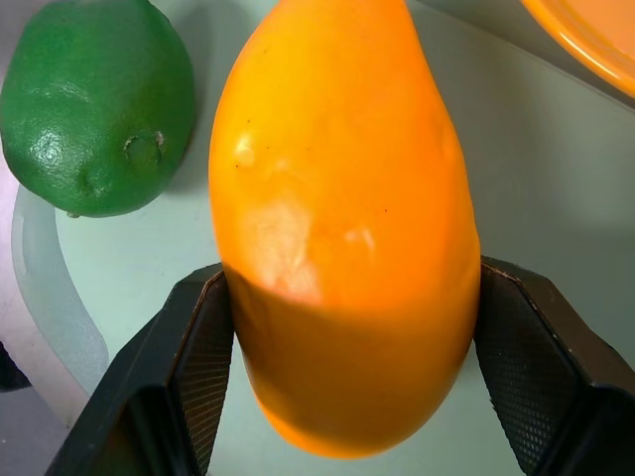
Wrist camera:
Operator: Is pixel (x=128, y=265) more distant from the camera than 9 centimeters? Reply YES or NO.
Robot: YES
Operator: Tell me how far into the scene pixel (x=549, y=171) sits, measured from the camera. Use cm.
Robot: about 10.6 centimeters
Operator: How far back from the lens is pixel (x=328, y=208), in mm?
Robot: about 69 millimeters
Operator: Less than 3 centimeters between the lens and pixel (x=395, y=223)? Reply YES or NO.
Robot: NO
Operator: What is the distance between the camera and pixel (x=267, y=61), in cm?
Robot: about 7.5 centimeters
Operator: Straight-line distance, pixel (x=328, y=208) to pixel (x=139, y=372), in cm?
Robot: about 4.0 centimeters
